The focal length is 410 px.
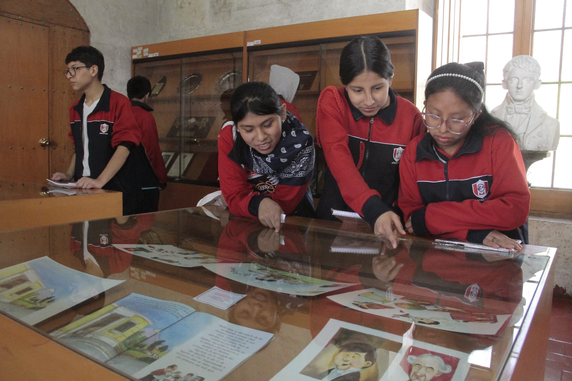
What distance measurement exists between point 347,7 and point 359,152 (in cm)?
249

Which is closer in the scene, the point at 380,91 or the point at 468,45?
the point at 380,91

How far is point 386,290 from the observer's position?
2.40 ft

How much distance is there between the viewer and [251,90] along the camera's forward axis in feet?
4.56

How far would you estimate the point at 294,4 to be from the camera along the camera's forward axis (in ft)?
12.8

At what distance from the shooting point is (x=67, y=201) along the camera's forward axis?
1657 millimetres

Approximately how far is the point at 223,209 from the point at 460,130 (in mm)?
922

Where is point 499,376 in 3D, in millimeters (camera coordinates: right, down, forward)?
(232, 202, 450)

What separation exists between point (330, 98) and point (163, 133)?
130 inches

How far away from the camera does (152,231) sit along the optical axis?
1186 millimetres

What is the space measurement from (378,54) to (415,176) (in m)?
0.43

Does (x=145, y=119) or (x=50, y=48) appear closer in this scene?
(x=145, y=119)

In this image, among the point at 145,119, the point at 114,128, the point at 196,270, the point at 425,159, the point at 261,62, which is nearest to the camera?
the point at 196,270

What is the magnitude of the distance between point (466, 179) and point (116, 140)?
5.81 ft

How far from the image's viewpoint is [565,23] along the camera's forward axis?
3279mm

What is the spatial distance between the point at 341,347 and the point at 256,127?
0.99m

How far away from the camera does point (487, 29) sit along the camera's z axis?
3600mm

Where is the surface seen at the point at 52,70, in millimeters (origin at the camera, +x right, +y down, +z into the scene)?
(-2097, -1078, 3717)

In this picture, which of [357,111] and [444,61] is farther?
[444,61]

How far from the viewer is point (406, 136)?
1569mm

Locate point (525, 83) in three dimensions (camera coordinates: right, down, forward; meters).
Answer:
(1.51, -0.68, 2.61)

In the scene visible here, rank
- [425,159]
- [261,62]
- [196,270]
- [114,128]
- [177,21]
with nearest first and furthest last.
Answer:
[196,270]
[425,159]
[114,128]
[261,62]
[177,21]

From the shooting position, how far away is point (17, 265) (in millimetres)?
851
